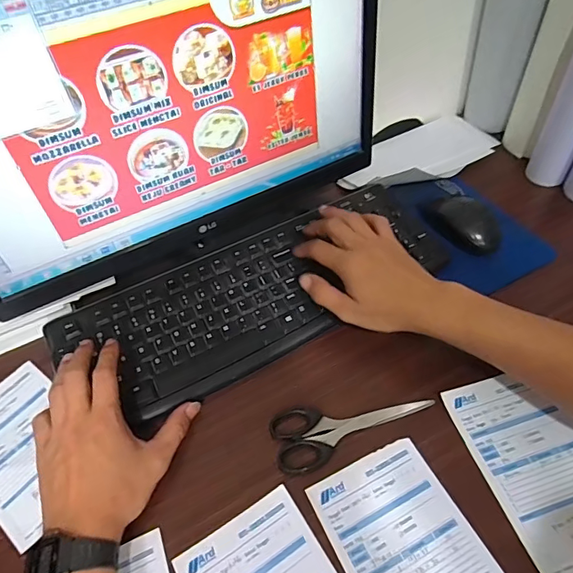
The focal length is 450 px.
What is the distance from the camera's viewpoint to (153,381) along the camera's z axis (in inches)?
17.32

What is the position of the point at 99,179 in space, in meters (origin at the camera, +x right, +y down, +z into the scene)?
(-0.165, -0.095, 0.396)

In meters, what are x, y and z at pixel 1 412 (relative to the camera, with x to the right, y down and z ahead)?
(-0.287, 0.127, 0.451)

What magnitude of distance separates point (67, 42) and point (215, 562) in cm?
40.8

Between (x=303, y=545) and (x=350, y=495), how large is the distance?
0.055 meters

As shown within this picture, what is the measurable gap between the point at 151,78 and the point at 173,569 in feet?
1.289

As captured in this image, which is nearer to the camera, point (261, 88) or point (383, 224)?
point (261, 88)

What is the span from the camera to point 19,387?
467mm

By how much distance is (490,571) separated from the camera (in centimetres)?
33.9

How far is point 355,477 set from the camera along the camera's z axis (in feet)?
1.279

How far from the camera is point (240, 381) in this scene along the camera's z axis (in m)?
0.452

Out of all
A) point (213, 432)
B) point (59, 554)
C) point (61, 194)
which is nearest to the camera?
point (59, 554)

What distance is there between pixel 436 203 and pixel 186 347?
36.4 centimetres

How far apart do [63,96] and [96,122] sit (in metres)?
0.030

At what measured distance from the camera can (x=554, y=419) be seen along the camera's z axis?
1.346 feet

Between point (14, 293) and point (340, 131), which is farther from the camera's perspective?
point (340, 131)

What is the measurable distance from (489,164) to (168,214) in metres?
0.486

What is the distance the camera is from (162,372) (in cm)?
44.6

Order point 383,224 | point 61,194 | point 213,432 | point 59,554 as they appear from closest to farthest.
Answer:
1. point 59,554
2. point 61,194
3. point 213,432
4. point 383,224

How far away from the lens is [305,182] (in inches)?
23.49

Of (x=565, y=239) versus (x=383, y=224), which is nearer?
(x=383, y=224)

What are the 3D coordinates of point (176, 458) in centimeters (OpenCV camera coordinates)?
(-10.0, 15.6, 40.7)

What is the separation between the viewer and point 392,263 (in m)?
0.442
